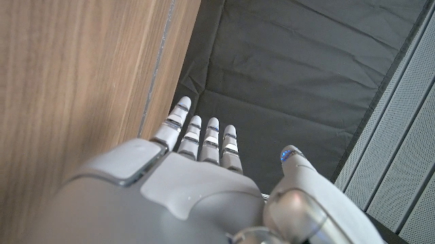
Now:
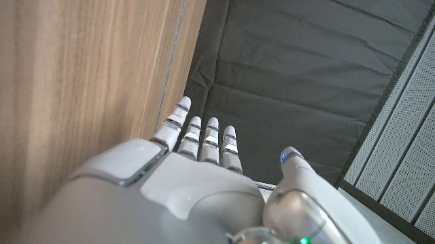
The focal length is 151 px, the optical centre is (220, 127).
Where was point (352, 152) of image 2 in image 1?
[340, 162]
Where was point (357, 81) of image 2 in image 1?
[345, 93]
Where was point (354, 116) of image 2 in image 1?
[342, 127]
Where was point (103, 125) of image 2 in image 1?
[68, 133]
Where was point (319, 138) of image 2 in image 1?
[308, 148]
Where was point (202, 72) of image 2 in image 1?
[193, 77]
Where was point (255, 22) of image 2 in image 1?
[248, 31]
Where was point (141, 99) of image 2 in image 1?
[120, 105]
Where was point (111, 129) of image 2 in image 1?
[80, 137]
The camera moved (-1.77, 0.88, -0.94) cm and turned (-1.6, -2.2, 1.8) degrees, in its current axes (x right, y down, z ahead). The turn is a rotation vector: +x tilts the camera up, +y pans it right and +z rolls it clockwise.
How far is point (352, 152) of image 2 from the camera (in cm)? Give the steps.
Same point in image 1: (340, 162)
Lens distortion: small
With the camera's turn undone = (340, 162) rotated by (1.6, 2.2, -1.8) degrees = (350, 155)
Parallax in y = 155 − 152 = 3 px, too small to triangulate
Depth ≈ 74.1 cm
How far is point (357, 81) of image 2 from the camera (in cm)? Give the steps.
Same point in image 1: (345, 93)
Lens distortion: small
With the camera's turn undone = (345, 93) rotated by (1.6, 2.2, -1.8) degrees = (355, 83)
Parallax in x = 355 − 357 = -2 px, too small to triangulate
Depth ≈ 64.8 cm
